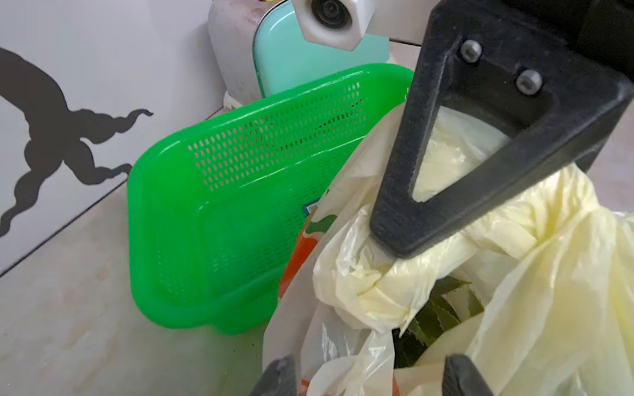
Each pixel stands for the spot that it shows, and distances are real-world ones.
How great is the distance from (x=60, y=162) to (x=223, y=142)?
24.6cm

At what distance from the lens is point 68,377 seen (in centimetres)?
44.0

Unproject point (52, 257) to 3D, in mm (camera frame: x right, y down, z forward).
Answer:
(-329, 67, 557)

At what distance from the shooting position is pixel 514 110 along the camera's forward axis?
0.397 feet

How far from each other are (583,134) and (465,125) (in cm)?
3.5

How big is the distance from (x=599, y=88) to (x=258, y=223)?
45.3 centimetres

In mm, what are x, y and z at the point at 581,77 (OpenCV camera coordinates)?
(75, -32, 102)

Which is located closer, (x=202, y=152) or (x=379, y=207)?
(x=379, y=207)

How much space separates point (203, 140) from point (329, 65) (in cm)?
21.1

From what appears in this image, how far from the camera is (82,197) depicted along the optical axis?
64.0 cm

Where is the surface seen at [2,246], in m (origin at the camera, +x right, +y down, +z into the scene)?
(-0.405, 0.055, 0.580)

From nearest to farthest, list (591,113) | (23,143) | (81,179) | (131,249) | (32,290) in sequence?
(591,113), (131,249), (32,290), (23,143), (81,179)

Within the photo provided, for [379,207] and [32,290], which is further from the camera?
[32,290]

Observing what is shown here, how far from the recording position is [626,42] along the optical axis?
0.093m

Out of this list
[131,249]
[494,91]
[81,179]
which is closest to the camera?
[494,91]

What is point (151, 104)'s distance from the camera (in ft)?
2.224

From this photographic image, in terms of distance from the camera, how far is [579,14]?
0.103 meters

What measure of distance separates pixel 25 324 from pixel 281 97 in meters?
0.375

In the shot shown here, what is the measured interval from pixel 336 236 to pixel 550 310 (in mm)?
64

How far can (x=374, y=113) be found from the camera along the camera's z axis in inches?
22.70

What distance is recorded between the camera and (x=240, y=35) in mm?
541

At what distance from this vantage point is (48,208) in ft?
2.001

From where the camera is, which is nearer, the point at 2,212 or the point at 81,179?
the point at 2,212
